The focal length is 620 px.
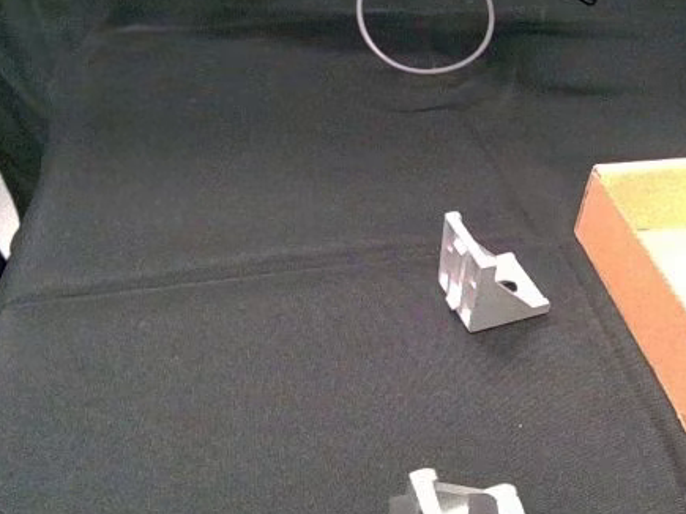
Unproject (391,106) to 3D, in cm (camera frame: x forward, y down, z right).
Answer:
(39.7, -9.5, 3.1)

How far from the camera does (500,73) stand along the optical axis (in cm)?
43.0

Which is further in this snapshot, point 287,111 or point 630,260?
point 287,111

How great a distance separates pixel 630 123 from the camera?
0.385 m

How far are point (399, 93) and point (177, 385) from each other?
0.247m

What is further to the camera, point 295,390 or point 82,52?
point 82,52

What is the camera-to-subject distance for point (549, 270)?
29.0cm

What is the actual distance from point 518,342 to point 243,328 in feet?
0.382

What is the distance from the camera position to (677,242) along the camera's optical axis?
30.1cm

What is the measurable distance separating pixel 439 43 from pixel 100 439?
0.357m

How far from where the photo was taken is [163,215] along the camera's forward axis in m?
0.321

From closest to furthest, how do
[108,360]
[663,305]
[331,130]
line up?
[663,305]
[108,360]
[331,130]

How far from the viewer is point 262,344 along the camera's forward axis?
0.852 feet

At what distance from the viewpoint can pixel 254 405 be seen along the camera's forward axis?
0.238 m

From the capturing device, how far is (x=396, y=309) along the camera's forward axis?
273mm

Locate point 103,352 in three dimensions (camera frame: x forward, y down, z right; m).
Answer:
(0.259, 0.039, -0.097)

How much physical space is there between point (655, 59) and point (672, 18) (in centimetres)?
8.4

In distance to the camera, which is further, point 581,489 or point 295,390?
point 295,390

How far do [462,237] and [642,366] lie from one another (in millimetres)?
93

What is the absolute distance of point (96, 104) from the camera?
0.398 m

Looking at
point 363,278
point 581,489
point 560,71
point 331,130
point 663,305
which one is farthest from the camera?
point 560,71

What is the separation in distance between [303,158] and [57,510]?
215 mm

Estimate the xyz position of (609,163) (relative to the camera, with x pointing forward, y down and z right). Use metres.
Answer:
(0.355, -0.055, 0.156)
